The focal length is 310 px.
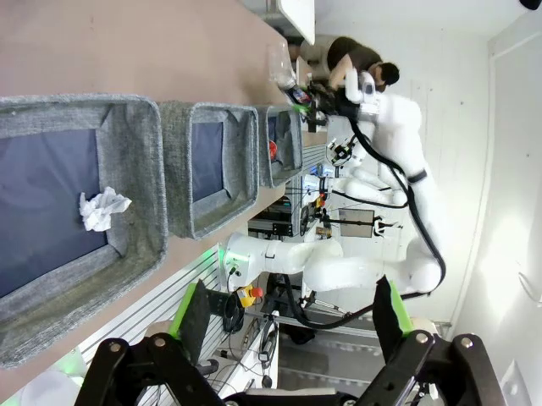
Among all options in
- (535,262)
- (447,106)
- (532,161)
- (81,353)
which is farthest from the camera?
(447,106)

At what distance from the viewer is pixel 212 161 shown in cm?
64.7

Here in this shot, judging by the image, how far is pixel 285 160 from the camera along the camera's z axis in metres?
1.034

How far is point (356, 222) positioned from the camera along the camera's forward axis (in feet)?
9.833

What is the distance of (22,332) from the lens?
21.4cm

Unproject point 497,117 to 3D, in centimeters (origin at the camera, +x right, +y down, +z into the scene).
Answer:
(244.5, -97.2, 260.9)

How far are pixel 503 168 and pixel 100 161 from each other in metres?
3.398

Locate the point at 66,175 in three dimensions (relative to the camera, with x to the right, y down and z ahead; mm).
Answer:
(-247, -38, 310)

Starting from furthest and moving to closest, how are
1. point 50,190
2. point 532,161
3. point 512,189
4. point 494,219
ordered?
1. point 494,219
2. point 512,189
3. point 532,161
4. point 50,190

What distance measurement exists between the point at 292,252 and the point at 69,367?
753mm

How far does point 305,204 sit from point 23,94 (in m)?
1.968

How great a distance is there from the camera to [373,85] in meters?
0.704

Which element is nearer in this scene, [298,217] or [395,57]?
[298,217]

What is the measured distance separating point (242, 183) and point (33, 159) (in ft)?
1.628

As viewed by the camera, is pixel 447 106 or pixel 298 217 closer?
pixel 298 217

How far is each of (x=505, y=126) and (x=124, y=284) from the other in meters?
3.455

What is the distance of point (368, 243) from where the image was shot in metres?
3.661

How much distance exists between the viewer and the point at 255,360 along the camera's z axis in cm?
113.1

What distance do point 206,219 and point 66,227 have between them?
0.302 metres

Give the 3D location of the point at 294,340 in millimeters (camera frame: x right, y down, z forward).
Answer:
(273, 1672, 3612)

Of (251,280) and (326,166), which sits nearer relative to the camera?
(251,280)

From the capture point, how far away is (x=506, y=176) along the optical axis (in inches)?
95.70

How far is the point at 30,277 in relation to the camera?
0.267 m
